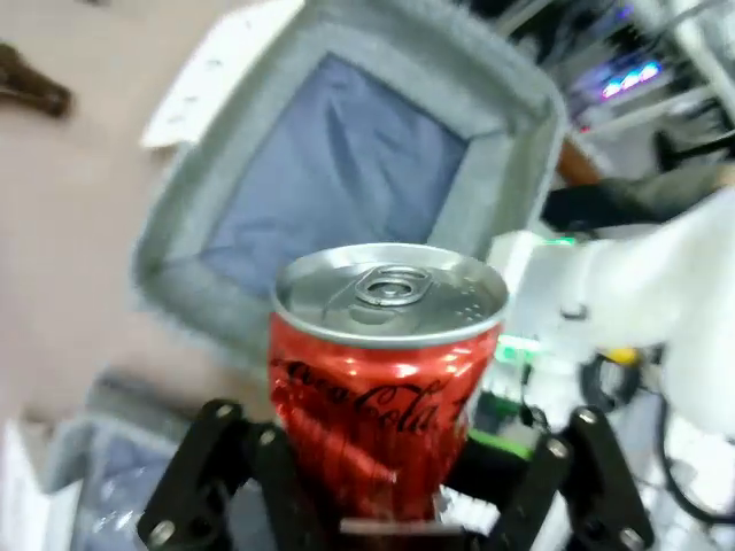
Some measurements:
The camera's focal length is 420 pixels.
How far is it from the red can @ (385, 367) over to the basket @ (482, 172)?
A: 0.314 metres B: 0.570 metres C: 0.173 metres D: 0.095 metres
A
How far is it from the spot at (160, 272) over to the spot at (535, 41)?
A: 4.219 metres B: 0.915 metres C: 2.535 metres D: 1.523 metres
D
How far is it from the spot at (710, 279) over to the spot at (109, 332)?
A: 0.721 metres B: 1.719 metres C: 0.467 metres D: 1.113 metres
C
